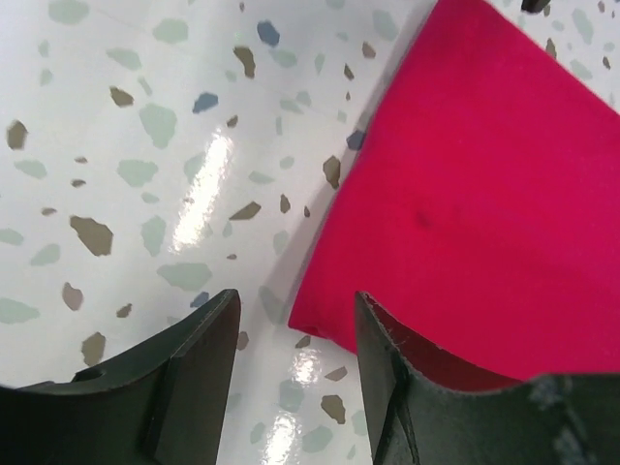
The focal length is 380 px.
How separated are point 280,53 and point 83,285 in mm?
166

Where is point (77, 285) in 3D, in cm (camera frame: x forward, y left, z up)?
(18.8, 12.0, -2.5)

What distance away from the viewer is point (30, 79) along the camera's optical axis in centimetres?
18.6

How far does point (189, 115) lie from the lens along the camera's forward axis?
20.6 centimetres

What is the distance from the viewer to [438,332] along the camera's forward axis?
8.46 inches

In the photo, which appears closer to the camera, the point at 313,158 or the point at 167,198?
the point at 167,198

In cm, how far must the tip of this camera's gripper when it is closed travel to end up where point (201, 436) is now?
6.2

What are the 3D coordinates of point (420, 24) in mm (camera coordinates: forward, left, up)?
(247, -69, 139)

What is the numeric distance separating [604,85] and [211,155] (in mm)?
299

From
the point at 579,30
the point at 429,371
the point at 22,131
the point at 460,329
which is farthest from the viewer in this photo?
the point at 579,30

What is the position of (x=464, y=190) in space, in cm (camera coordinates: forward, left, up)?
(22.6, -8.9, 2.7)

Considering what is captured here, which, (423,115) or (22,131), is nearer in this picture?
(22,131)

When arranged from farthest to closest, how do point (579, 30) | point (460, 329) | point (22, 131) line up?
point (579, 30), point (460, 329), point (22, 131)

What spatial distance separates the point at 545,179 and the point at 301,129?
0.160m

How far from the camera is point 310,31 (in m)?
0.226

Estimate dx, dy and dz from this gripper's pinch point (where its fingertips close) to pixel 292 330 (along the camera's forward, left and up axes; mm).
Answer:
(68, 6, -30)

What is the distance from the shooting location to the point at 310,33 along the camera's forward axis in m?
0.226

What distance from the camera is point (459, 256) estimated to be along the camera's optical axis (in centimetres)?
22.2

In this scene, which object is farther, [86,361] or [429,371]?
[86,361]

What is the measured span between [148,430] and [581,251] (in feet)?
0.890

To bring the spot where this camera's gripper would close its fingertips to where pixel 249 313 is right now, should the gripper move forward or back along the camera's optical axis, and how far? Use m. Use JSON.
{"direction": "forward", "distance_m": 0.062}

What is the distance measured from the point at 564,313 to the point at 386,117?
0.545 feet

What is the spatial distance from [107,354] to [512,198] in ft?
0.816

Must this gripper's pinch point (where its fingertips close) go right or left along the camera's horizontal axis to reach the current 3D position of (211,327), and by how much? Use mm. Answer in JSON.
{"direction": "left", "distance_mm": 21}

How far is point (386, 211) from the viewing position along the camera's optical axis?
0.212 meters

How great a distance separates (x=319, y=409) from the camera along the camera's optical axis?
0.218 m

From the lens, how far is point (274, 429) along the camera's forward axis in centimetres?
21.1
